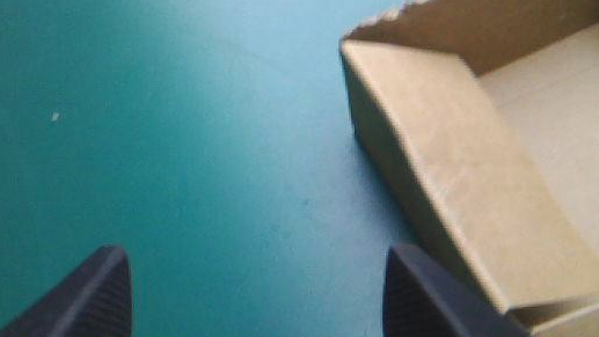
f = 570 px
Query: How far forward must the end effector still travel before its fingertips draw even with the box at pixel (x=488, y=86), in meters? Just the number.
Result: 0.313
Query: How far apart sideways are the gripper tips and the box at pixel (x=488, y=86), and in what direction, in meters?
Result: right: 0.174
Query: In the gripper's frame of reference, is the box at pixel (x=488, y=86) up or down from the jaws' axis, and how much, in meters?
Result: down: 0.046
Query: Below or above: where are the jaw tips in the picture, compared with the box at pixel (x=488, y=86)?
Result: below
